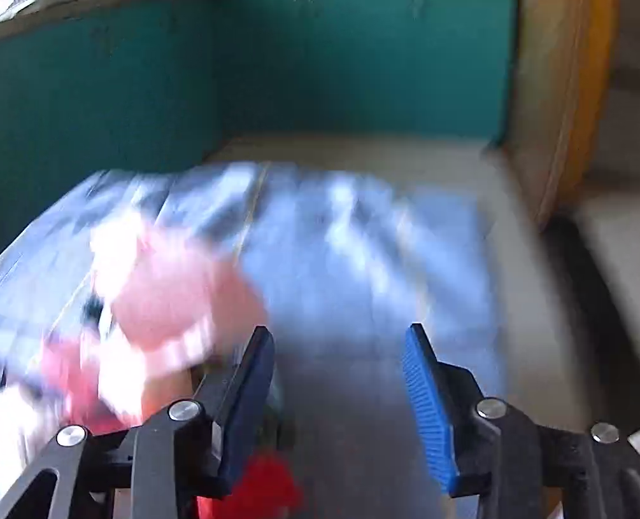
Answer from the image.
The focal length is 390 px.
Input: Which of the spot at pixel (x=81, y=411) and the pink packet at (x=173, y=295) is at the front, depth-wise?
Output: pink packet at (x=173, y=295)
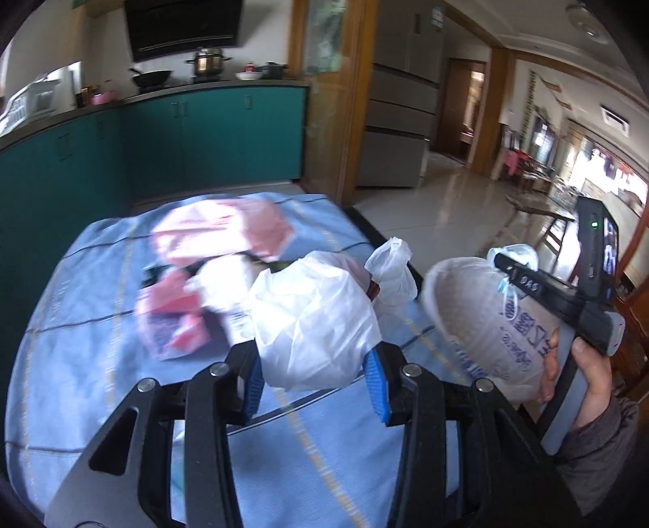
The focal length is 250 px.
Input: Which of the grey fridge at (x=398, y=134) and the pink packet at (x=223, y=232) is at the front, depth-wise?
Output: pink packet
